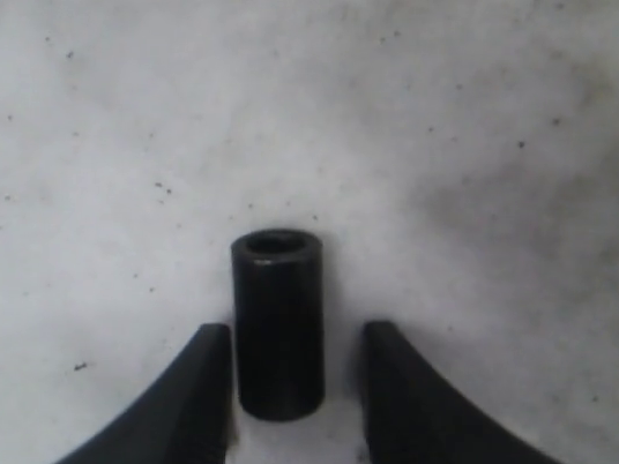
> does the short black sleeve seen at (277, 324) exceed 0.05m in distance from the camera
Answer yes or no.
yes
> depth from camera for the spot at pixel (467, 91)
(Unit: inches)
4.1in
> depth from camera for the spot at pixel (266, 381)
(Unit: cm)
11.0cm
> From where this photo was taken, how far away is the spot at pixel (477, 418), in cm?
8.2cm
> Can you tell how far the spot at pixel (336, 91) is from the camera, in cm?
10.6cm
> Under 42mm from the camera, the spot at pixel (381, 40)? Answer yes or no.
no
